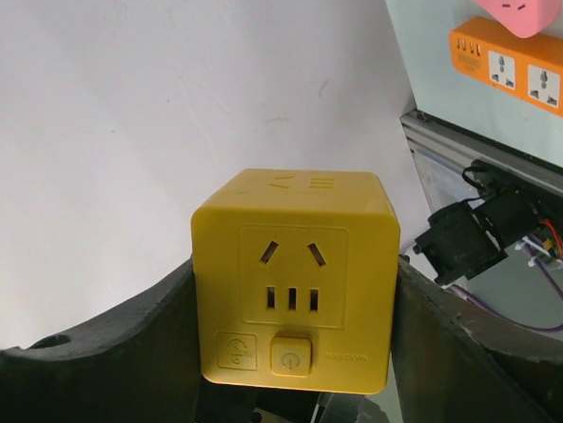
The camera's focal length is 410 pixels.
1. A helper must lay a rope straight from the camera to one object. Which requires the shortest rope, the adapter at (297, 229) or the pink socket block at (523, 3)?
the adapter
2. Two claims: the pink socket block at (523, 3) is to the left of the adapter at (297, 229), or the pink socket block at (523, 3) is to the right of the adapter at (297, 229), from the camera's view. Which direction appears in the true claim: right or left?
right
3. Would the lens need a shorter focus distance for the pink socket block at (523, 3) than for the adapter at (297, 229)?
no
4. Which way would a fan aimed from the adapter at (297, 229) at the pink socket block at (523, 3) push the air, right or left as seen by the camera?
right
